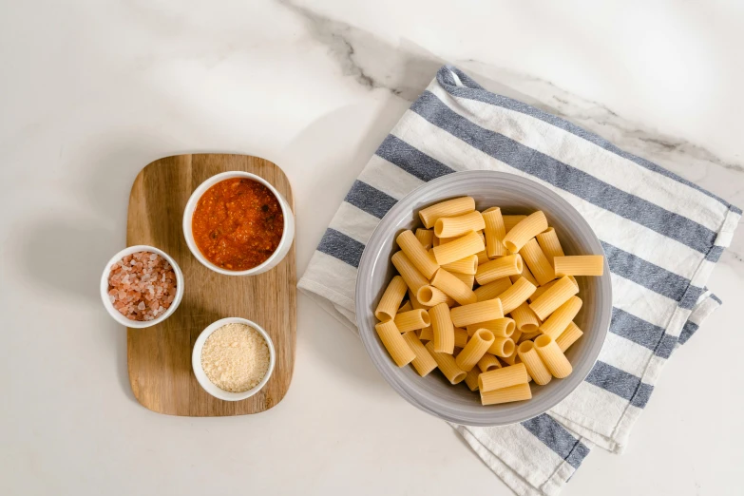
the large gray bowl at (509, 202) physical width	21 centimeters.
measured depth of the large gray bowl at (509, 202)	69 centimeters.
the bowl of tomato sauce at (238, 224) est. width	9 centimeters.
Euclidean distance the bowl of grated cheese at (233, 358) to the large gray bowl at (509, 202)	28 centimeters.
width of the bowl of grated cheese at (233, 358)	7 centimeters.
